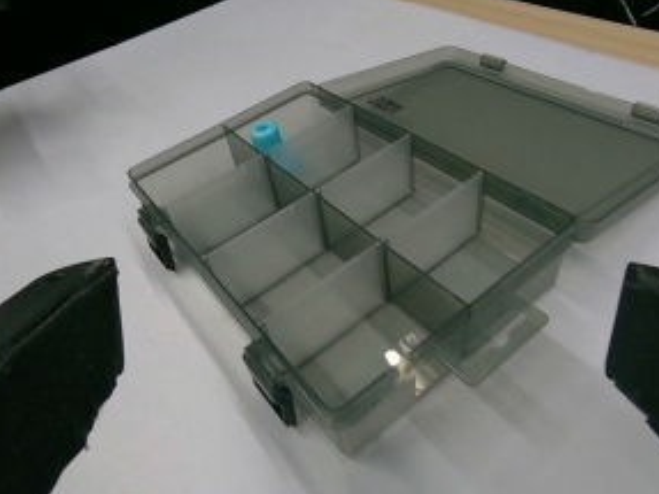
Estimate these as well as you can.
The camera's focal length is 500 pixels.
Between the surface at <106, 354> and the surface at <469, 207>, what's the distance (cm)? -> The distance is about 19.6cm.
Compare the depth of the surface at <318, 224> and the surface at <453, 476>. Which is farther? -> The surface at <318, 224> is the more distant one.
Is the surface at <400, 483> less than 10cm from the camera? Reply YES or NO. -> NO
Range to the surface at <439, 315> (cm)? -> Approximately 20.7cm.
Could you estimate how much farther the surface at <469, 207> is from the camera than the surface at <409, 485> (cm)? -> I'd say 6.0cm.
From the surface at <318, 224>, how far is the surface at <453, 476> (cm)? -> 12.9cm
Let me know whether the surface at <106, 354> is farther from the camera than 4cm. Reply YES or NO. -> YES
